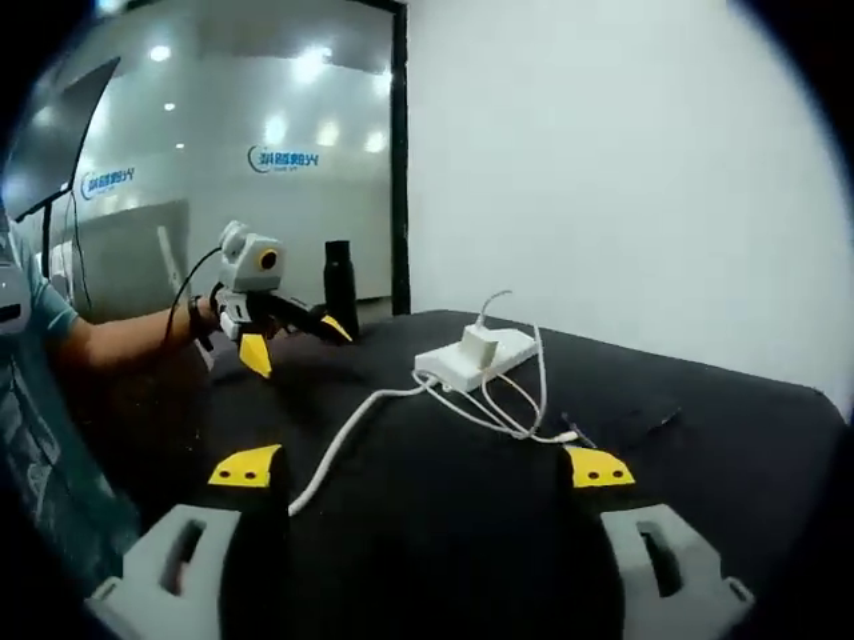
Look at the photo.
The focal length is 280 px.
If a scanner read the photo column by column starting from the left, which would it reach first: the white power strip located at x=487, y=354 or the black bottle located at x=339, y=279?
the black bottle
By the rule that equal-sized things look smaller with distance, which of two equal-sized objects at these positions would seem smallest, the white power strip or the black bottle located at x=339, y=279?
the black bottle
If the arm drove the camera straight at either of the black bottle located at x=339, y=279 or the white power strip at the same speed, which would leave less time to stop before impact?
the white power strip
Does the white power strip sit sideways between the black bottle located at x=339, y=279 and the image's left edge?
no
